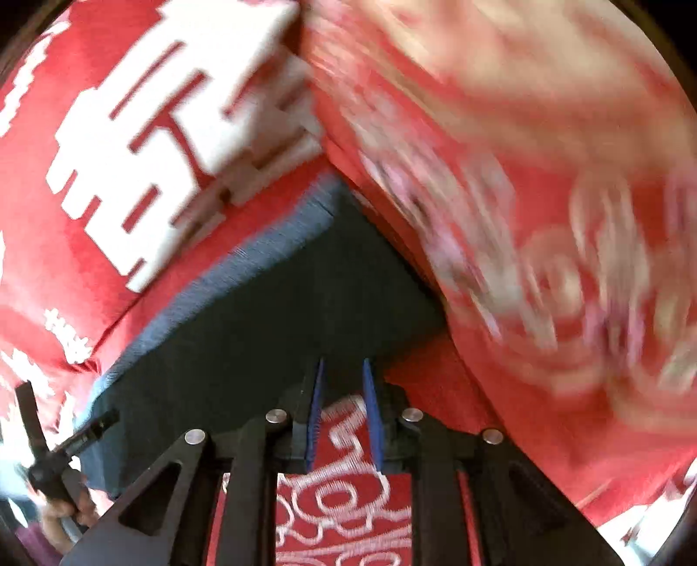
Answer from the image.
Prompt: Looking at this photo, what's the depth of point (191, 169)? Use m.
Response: The camera is 0.227 m from point (191, 169).

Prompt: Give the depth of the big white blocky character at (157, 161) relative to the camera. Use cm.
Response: Maybe 21.0 cm.

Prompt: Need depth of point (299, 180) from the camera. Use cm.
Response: About 26.1 cm.

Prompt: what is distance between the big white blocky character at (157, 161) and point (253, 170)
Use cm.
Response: About 11.3 cm.

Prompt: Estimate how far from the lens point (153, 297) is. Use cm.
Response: That's 30.0 cm.

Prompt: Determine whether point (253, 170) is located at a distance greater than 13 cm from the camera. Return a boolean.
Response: true

